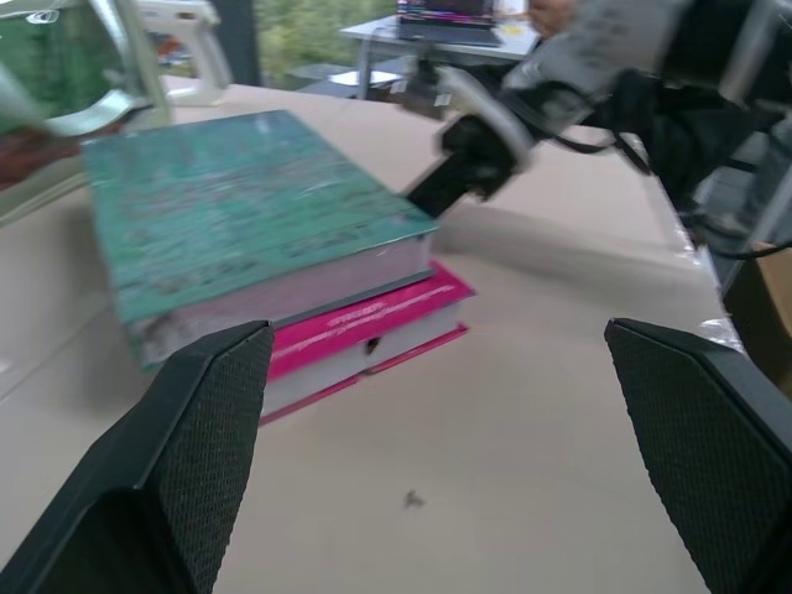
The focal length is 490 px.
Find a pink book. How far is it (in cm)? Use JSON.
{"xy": [323, 353], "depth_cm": 23.6}
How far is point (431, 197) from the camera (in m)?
0.335
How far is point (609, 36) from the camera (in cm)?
27.3
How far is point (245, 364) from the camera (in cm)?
8.5
